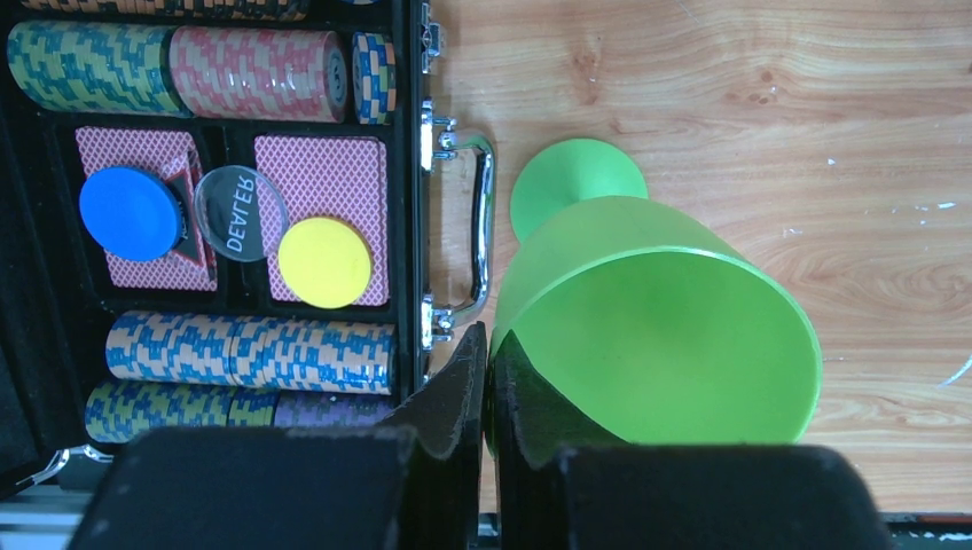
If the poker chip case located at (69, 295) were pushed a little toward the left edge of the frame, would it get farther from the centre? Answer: yes
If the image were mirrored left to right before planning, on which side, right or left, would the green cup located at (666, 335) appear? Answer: left
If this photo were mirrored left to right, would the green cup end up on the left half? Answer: yes
